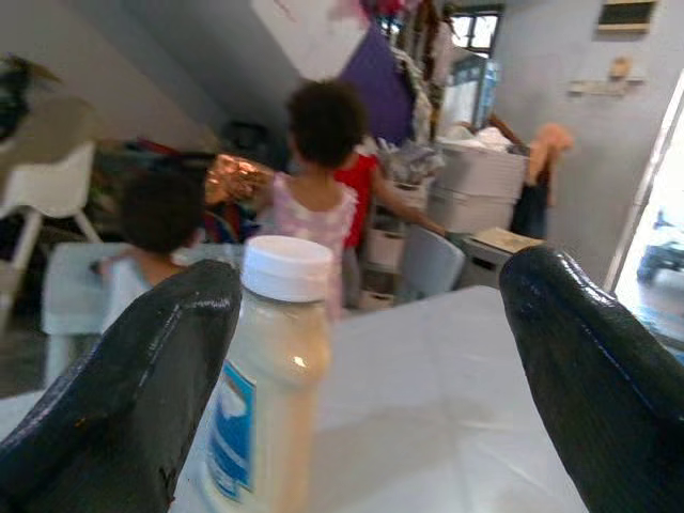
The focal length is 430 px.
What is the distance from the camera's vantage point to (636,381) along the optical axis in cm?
6.0

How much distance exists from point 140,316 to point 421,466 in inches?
11.24

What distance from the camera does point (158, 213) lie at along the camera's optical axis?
2.751 ft

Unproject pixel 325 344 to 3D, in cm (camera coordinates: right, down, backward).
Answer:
(-0.8, 4.4, -20.3)

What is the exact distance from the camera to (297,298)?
7.27 inches

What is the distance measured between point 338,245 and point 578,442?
3.499 ft

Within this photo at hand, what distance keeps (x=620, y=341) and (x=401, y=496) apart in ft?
0.82

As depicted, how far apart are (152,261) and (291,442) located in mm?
747

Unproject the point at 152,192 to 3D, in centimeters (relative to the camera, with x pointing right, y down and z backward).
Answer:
(-36.9, -11.2, -84.3)

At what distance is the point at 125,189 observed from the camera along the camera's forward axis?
0.84 m

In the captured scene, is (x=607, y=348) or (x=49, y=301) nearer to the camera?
(x=607, y=348)

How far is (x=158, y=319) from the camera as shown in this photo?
6.8 cm

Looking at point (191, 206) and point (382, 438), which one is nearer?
point (382, 438)

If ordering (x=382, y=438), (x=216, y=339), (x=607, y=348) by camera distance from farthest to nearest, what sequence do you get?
(x=382, y=438)
(x=216, y=339)
(x=607, y=348)

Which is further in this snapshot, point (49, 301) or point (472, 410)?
point (49, 301)

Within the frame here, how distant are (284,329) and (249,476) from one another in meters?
0.08

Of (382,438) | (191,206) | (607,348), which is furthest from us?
(191,206)

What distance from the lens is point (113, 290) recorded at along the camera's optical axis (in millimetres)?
849

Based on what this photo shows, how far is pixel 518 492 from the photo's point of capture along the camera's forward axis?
0.967 ft

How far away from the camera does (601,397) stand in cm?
6.7

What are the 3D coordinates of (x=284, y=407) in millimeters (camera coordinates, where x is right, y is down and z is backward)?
(-26, 72, -198)

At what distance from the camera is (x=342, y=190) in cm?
114.1

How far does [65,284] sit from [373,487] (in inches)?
40.98
